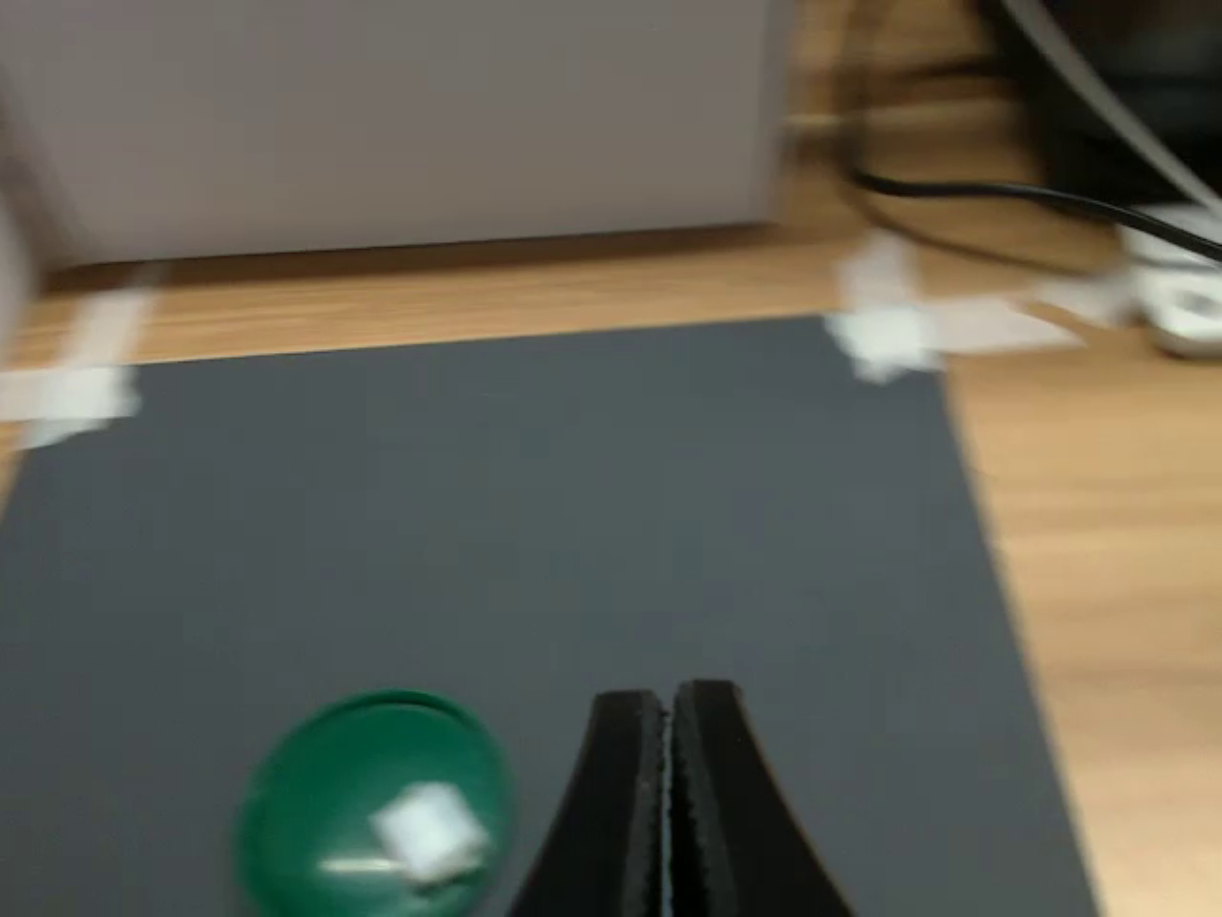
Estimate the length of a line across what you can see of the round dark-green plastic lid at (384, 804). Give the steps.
Physical size ≈ 8.8 cm
Edges: (245, 804), (510, 804)
Size in the image = 510 − 245 = 265 px
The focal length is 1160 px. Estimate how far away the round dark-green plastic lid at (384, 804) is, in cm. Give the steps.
Depth = focal length × physical size ÷ size in the image = 1160 × 8.8 ÷ 265 = 38.5 cm
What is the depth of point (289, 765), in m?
0.40
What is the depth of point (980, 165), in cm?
59.9
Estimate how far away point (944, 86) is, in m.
0.65
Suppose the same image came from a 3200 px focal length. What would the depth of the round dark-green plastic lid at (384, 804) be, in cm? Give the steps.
Depth = focal length × physical size ÷ size in the image = 3200 × 8.8 ÷ 265 = 106.3 cm
